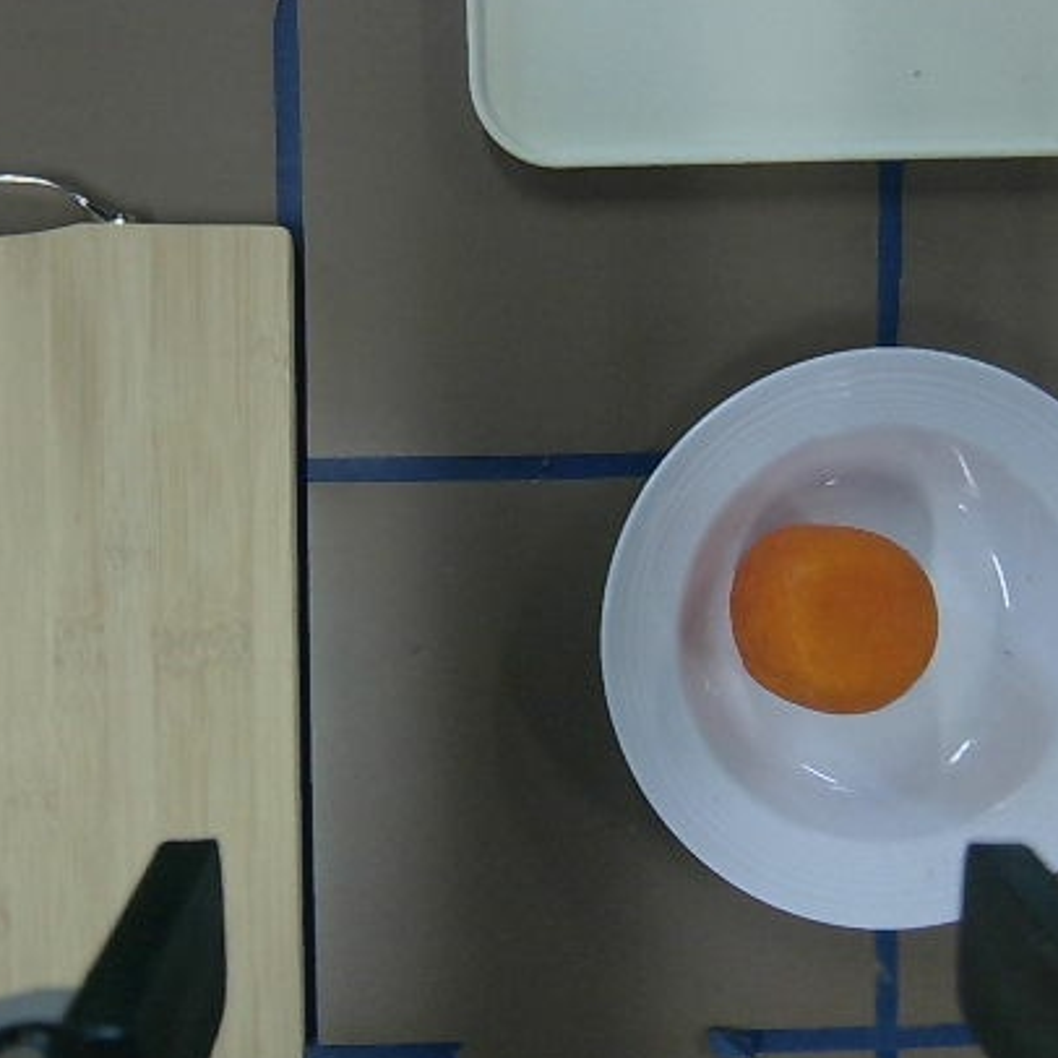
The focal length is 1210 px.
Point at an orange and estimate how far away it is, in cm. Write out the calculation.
Position in the image: (832, 603)
Edge pixels: (730, 618), (936, 618)
Size in the image = 936 - 730 = 206 px
True size ≈ 7.9 cm
Distance = focal length · true size / size in the image = 1210 · 7.9 / 206 = 46.4 cm
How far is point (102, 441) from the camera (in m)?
0.488
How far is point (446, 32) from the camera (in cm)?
50.3
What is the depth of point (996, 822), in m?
0.502
